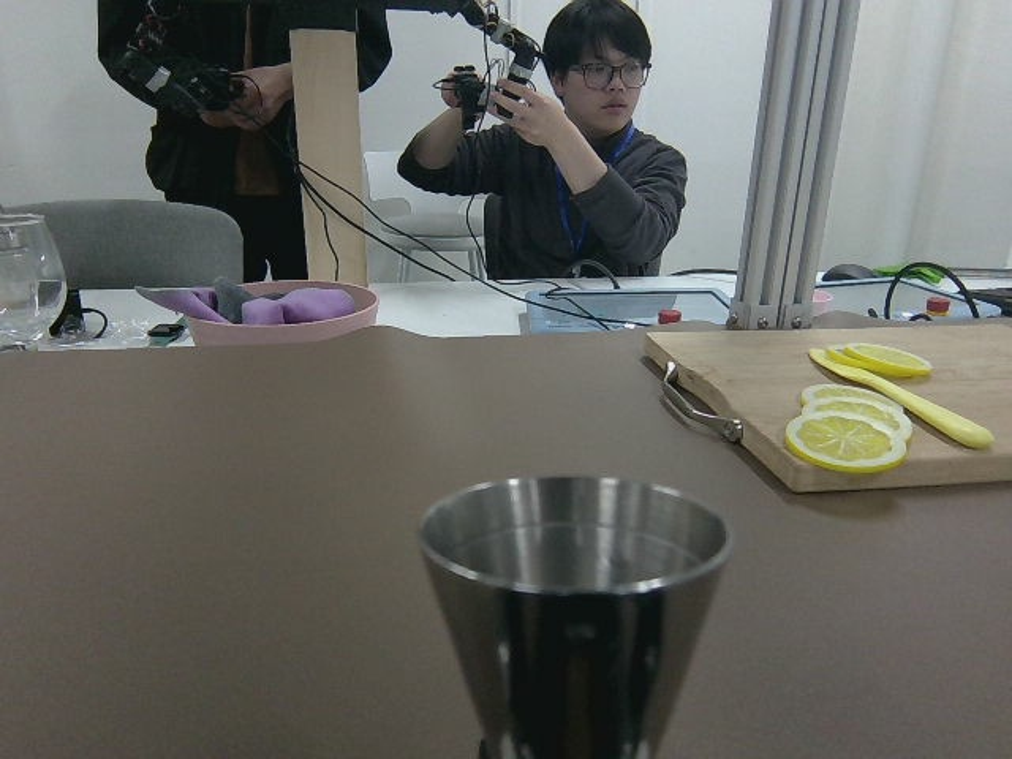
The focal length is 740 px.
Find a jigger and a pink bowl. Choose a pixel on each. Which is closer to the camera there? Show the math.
Jigger: at (589, 687), depth ≈ 14.7 cm
Pink bowl: at (209, 332), depth ≈ 68.8 cm
Compare the depths: 14.7 < 68.8
Closer: jigger
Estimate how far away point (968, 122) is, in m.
2.253
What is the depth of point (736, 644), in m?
0.272
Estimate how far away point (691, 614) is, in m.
0.156
